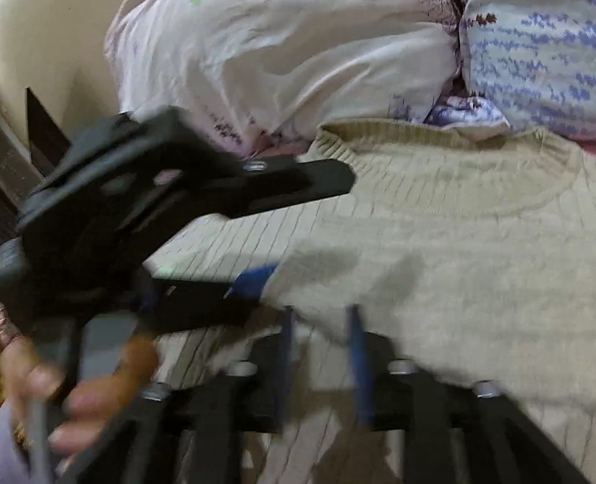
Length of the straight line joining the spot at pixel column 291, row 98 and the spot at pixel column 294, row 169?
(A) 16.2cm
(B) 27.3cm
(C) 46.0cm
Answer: (A) 16.2cm
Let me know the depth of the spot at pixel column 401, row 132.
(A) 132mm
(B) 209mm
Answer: (B) 209mm
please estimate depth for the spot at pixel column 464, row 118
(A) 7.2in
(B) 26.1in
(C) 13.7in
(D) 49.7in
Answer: (A) 7.2in
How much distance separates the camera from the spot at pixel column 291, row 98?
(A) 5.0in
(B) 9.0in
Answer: (B) 9.0in
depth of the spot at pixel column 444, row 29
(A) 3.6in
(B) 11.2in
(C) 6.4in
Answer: (C) 6.4in
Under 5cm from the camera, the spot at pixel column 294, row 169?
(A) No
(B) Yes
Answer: (A) No
